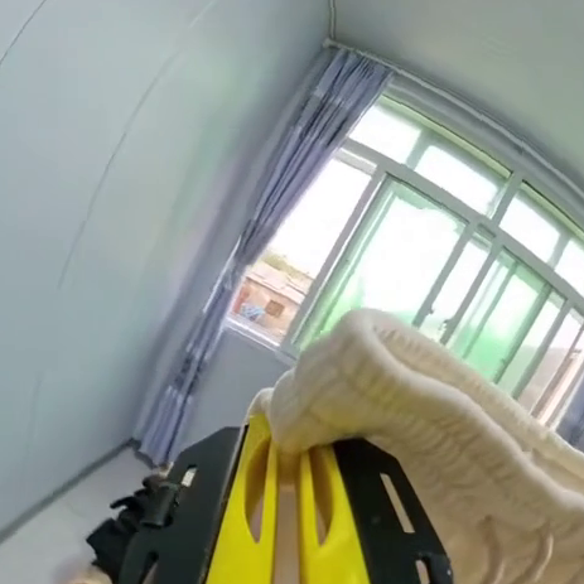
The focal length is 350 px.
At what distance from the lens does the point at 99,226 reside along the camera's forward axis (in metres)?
1.275

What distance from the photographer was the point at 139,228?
5.060 ft

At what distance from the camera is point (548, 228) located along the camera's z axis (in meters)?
2.417

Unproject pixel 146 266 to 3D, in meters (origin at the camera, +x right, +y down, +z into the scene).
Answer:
(-0.714, -0.158, 1.733)

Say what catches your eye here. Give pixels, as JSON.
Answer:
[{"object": "white pants", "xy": [482, 493]}, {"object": "window", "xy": [432, 279]}]

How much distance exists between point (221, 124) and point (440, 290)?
1.714 metres

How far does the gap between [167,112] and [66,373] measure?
1.169m

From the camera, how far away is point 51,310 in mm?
1166

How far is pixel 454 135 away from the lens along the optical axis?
8.208ft

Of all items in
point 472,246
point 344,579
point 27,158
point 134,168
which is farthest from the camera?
point 472,246

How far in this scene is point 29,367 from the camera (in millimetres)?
1123

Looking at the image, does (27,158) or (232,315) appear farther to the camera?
(232,315)

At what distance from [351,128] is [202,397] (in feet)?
6.995

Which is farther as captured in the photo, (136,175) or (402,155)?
(402,155)

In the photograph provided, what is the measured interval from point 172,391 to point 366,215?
1812mm

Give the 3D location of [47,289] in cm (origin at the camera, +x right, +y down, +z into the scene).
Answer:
(-85.6, -7.2, 111.3)

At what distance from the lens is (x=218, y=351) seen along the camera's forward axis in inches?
92.13

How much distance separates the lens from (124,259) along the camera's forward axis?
1.530 metres
